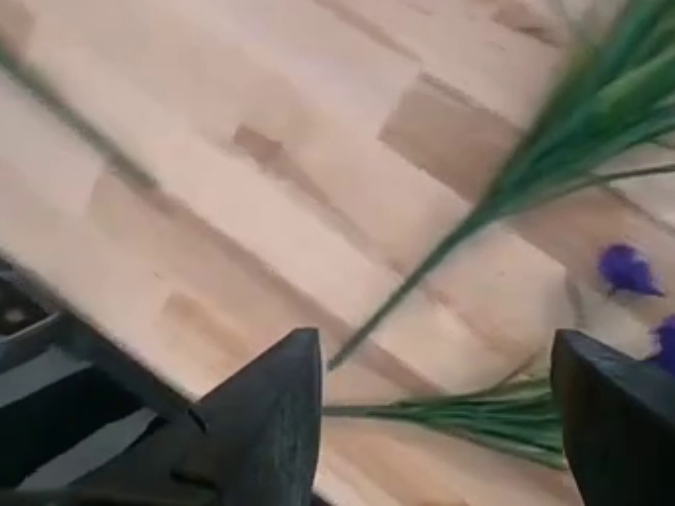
Camera distance of the surface at x=213, y=28? Use a full sentence. -> The distance from the camera to the surface at x=213, y=28 comes out to 319 mm.
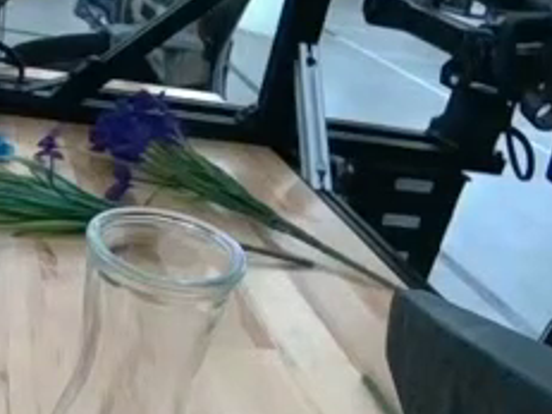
Camera distance of the surface at x=120, y=41? Use a full sentence. -> The distance from the camera to the surface at x=120, y=41 comes out to 765 mm.
